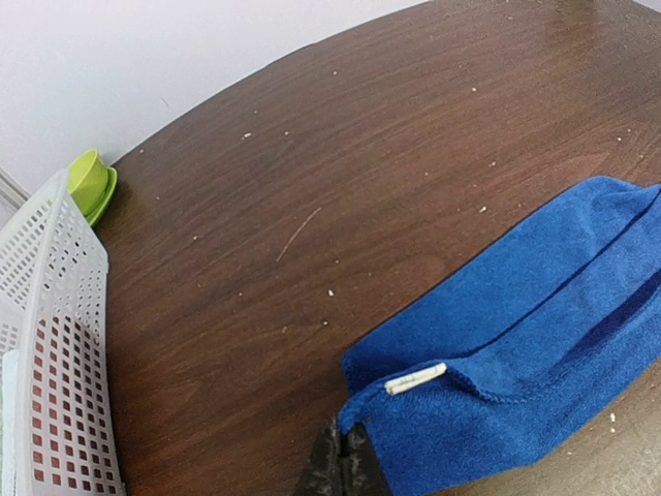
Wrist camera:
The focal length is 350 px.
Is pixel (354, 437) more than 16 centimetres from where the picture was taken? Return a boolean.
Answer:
false
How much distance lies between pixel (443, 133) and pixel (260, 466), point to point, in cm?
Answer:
29 centimetres
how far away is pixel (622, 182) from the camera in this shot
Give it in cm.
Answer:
20 centimetres
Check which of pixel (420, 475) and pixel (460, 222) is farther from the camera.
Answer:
pixel (460, 222)
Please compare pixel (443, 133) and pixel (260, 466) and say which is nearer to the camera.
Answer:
pixel (260, 466)
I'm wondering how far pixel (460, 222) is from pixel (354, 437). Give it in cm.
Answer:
18 centimetres
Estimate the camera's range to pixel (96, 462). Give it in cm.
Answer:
17 centimetres
